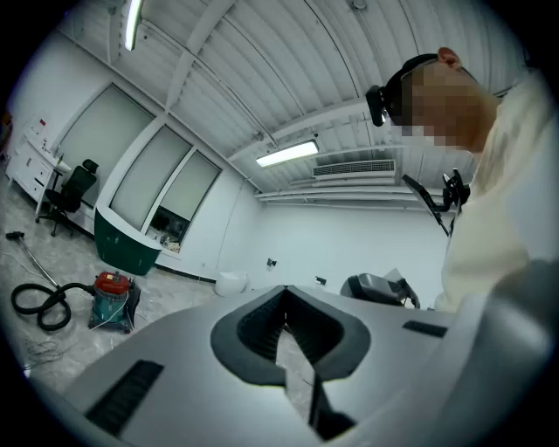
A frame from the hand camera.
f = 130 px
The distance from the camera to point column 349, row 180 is 1.96 m.
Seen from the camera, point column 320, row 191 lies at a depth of 2.32 m.
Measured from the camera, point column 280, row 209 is 3.39 m away.
